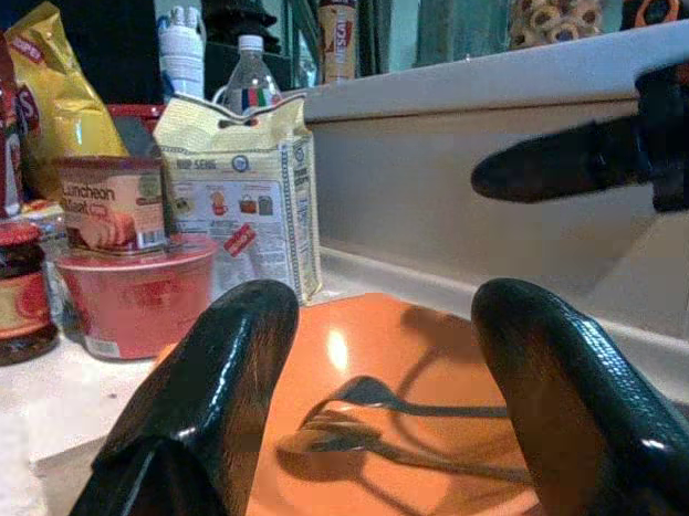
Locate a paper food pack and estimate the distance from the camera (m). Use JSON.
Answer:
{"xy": [243, 192], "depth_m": 0.322}

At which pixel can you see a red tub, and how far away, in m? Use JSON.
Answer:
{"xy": [136, 292], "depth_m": 0.270}

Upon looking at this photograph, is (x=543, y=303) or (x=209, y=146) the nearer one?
(x=543, y=303)

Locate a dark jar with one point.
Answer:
(19,285)

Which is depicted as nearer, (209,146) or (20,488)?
(20,488)

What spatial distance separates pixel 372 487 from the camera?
182 mm

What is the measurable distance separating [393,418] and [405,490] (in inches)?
1.71

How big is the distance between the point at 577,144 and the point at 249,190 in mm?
213

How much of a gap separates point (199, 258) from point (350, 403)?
0.451 feet

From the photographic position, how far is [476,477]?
185 millimetres

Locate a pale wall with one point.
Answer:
(459,201)

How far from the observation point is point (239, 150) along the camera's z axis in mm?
319

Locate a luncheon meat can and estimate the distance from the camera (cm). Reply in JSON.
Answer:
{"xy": [108, 201], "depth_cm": 28.2}

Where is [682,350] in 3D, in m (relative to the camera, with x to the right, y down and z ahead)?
(0.179, 0.049, 0.234)

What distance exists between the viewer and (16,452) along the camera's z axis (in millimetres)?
202

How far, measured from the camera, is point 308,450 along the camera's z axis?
19.9 cm

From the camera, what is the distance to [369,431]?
21.3 cm

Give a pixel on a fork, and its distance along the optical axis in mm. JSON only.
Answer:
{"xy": [350, 439], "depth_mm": 207}

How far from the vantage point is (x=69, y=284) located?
280 millimetres

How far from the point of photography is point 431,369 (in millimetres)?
246

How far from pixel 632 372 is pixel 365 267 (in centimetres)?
35.3

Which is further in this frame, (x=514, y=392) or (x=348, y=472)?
(x=348, y=472)

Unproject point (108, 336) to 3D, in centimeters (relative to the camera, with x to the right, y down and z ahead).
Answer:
(-14.5, 4.8, 27.9)
